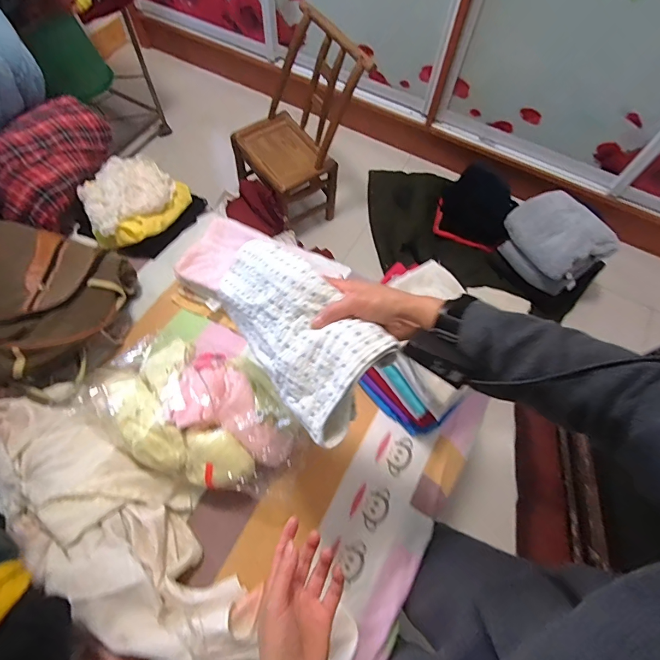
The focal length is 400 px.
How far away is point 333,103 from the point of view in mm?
1760

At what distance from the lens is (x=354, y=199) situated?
2.238m

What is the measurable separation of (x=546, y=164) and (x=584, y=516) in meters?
1.599

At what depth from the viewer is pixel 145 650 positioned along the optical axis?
0.569m

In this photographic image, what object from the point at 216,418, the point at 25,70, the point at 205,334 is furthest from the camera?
the point at 25,70

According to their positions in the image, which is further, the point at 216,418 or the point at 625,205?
the point at 625,205

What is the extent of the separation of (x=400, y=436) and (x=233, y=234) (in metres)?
0.623

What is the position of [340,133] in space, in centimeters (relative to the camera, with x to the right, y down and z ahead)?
(5.9, -114.8, 230.3)

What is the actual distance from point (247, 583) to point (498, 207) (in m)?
1.946

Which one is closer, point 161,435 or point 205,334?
point 161,435

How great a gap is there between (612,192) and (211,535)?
89.76 inches

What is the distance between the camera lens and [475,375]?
1.276ft

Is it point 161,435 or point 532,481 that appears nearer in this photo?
point 161,435

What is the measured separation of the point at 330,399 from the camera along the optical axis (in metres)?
0.412

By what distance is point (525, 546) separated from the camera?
1.441 metres

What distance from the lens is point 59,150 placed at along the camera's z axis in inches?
45.79

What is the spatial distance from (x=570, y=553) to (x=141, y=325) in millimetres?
1597

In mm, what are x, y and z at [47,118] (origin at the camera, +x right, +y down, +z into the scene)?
(-866, -648, 1213)

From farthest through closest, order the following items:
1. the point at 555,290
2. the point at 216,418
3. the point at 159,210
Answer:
the point at 555,290
the point at 159,210
the point at 216,418

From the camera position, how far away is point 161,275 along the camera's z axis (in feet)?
3.418

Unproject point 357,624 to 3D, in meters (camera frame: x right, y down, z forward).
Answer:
(0.048, 0.523, 0.702)

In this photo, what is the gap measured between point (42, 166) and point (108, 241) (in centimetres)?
29.5

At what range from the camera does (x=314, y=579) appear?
0.441 meters
